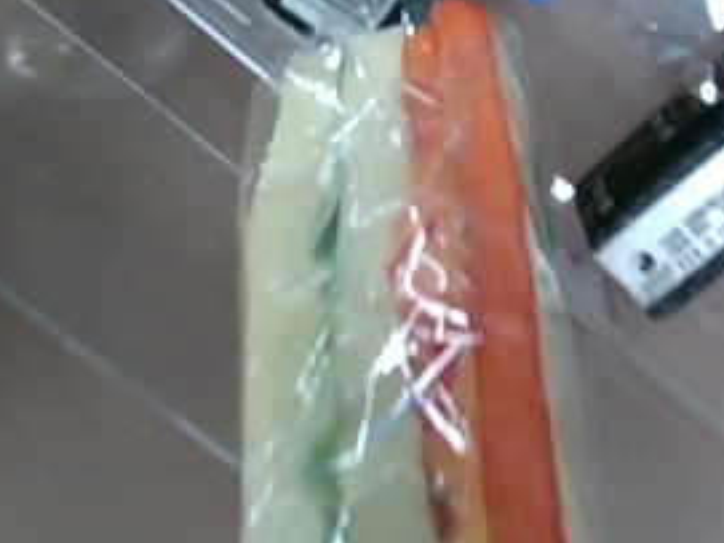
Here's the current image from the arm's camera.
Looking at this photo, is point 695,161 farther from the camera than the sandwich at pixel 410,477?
yes
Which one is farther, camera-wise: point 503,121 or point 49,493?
point 49,493
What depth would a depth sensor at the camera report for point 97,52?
approx. 367mm
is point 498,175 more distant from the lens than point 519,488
yes
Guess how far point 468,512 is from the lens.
approx. 147mm
